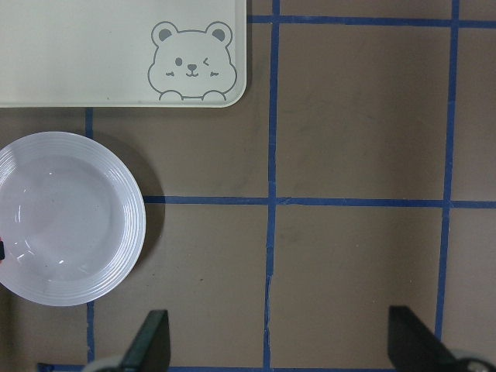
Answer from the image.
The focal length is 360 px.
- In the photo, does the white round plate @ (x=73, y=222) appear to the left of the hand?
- Yes.
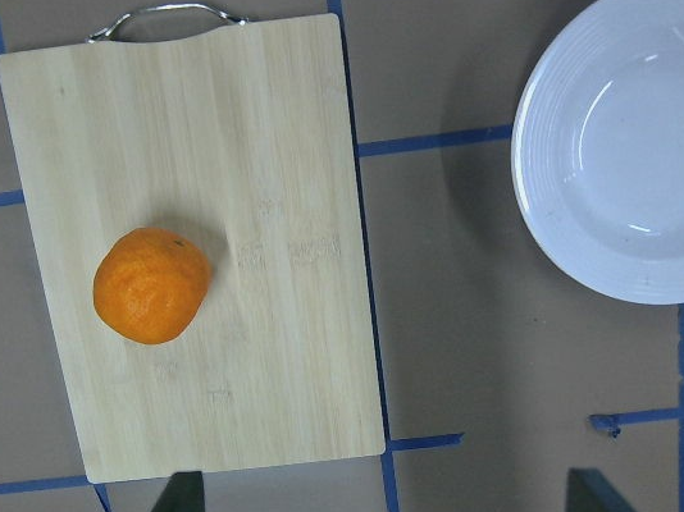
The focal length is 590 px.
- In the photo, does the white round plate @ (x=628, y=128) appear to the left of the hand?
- No.
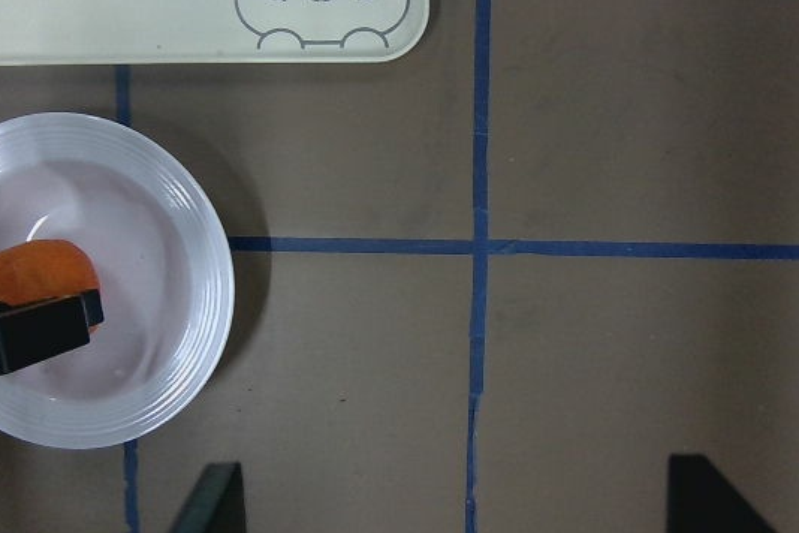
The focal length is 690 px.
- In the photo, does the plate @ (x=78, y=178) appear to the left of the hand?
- Yes.
